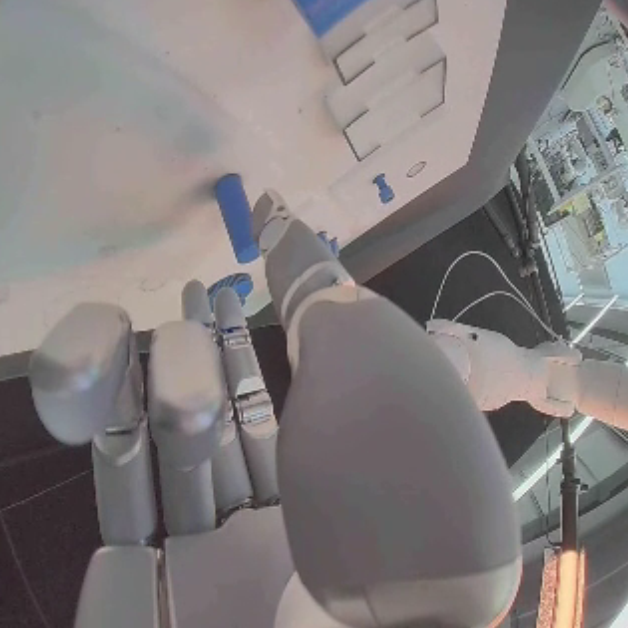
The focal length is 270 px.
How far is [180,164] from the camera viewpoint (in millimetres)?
119

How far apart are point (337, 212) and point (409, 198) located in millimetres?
128

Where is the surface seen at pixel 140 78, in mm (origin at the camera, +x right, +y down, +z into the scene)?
(-63, -72, 74)

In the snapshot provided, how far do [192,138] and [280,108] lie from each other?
0.046 metres

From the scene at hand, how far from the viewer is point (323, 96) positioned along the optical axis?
0.132 m

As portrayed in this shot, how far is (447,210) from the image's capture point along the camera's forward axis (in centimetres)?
51.3

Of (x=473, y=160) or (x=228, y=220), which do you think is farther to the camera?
(x=473, y=160)

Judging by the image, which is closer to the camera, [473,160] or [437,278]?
[473,160]

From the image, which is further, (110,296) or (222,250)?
(222,250)

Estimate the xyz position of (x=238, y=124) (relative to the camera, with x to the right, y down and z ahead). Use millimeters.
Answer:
(-37, -77, 121)

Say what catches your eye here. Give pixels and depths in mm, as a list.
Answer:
- white board (94, 106): 69 mm

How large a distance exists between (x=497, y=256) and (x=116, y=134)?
0.859m

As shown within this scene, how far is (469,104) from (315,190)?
153 mm

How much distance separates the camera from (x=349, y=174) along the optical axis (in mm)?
212

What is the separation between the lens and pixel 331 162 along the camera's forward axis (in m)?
0.188

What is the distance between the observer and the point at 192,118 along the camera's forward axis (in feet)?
0.337

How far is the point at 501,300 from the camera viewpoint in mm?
678

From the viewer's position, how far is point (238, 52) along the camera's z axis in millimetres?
89
